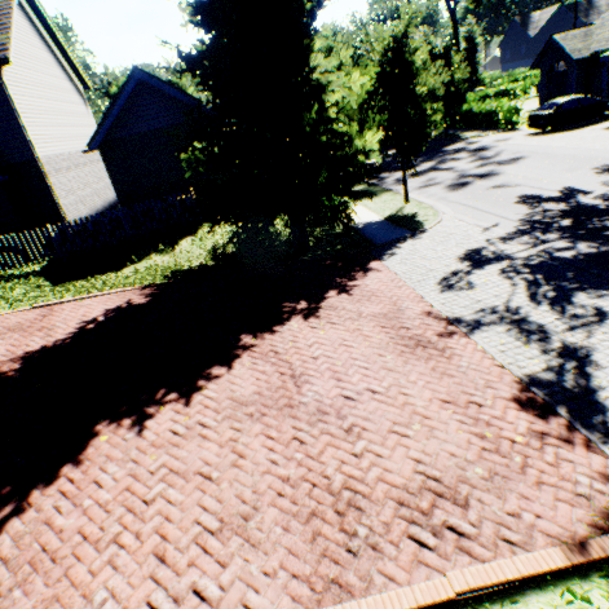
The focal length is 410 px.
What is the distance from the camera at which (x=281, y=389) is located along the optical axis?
6.84 metres

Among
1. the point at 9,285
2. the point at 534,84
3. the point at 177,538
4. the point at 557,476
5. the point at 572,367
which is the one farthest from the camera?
the point at 534,84

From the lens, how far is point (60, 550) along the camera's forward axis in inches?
177

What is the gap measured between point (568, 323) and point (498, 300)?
146 cm

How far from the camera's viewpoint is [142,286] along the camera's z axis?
477 inches

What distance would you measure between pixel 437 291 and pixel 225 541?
7123mm

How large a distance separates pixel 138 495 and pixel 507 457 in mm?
4568

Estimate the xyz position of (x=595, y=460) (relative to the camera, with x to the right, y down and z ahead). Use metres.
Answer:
(3.44, 1.86, 5.00)

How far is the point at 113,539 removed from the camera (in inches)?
179

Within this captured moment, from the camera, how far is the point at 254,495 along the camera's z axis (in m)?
4.94

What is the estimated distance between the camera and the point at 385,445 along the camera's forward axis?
550 cm

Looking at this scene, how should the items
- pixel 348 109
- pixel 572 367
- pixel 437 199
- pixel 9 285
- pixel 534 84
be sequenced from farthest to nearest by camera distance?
pixel 534 84 → pixel 437 199 → pixel 9 285 → pixel 348 109 → pixel 572 367

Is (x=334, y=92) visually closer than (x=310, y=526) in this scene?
No

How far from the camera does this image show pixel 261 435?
5890mm

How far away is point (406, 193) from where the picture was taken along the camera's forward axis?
54.9 feet

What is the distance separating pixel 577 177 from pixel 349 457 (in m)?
15.3

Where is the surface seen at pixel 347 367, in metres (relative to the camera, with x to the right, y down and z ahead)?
(0.74, 1.11, 7.26)

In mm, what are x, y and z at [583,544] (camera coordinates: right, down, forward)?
(2662, 2297, 4028)

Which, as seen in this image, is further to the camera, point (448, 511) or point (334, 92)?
point (334, 92)

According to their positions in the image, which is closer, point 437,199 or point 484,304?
point 484,304

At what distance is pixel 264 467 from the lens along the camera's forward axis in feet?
17.5

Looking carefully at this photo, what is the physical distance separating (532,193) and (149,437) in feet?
48.7

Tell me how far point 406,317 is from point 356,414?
3.28 meters
